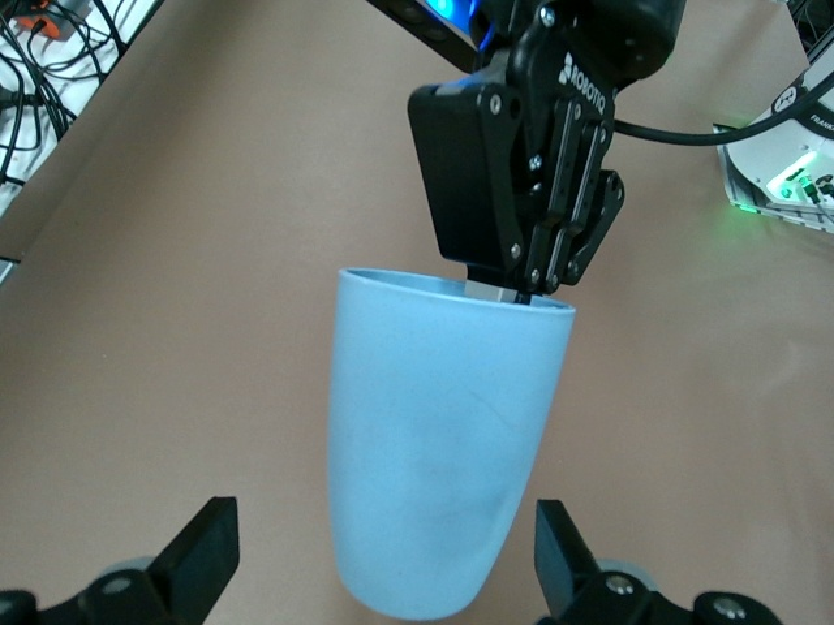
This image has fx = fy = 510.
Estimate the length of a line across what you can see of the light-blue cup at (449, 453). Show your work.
Actual span ≈ 8.3 cm
Opposite edges: (329, 430), (530, 469)
Span in the image = sqrt((530 - 329)^2 + (469 - 430)^2) = 205 px
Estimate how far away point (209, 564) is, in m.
0.13
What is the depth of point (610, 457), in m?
0.55
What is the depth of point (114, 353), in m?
0.50
